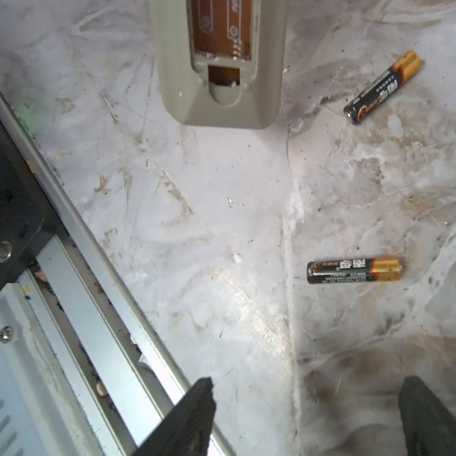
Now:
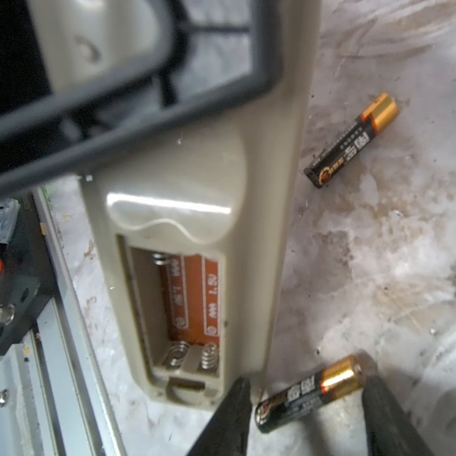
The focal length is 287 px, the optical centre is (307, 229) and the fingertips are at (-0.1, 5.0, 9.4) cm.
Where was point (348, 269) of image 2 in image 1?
[380, 185]
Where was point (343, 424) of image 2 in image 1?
[381, 295]
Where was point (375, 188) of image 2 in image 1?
[400, 125]
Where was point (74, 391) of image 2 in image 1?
[100, 316]
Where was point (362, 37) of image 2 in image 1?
[385, 7]
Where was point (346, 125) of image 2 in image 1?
[376, 75]
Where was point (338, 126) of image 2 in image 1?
[367, 77]
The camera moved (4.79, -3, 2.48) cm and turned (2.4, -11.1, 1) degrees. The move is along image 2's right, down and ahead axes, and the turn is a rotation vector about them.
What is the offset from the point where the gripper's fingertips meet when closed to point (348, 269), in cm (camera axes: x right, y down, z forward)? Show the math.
In image 1: (380, 185)
Lens distortion: small
Corrected for the turn = (380, 185) rotated by (-2.4, 11.1, -1) degrees = (442, 193)
Disparity in x = 442 - 348 = 94 px
Pixels from centre = 442 - 307 = 135 px
Depth = (focal length · move right - pixels from centre · move ahead) / disparity = (287 · 4.79 - 135 · 2.48) / 94 = (1374.73 - 334.8) / 94 = 1039.93 / 94 = 11.1 cm
Right of the camera = (x - centre x) · depth / focal length = (348 - 307) · 11.1 / 287 = 1.6 cm
Down from the camera = (y - centre y) · depth / focal length = (269 - 229) · 11.1 / 287 = 1.5 cm
Offset = (right, down, depth) - fingertips = (1.6, 1.5, 11.1) - (-0.1, 5.0, 9.4) = (1.7, -3.5, 1.7) cm
Would closing now pinch that exact spot? no
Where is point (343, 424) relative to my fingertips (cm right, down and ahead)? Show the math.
In image 1: (381, 295)
Lens distortion: small
Corrected for the turn = (381, 295) rotated by (-2.4, 11.1, -1) degrees = (447, 311)
Disparity in y = 311 - 424 = -113 px
Pixels from centre = 311 - 229 = 82 px
Depth = (focal length · move down - pixels from centre · move ahead) / disparity = (287 · (-3) - 82 · 2.48) / (-113) = (-861 - 203.36) / (-113) = -1064.36 / (-113) = 9.4 cm
Right of the camera ≈ 1.2 cm
Down from the camera ≈ 6.0 cm
Offset = (right, down, depth) - fingertips = (1.2, 6.0, 9.4) - (-0.1, 5.0, 9.4) = (1.3, 1.0, 0.0) cm
Would closing now pinch that exact spot? yes
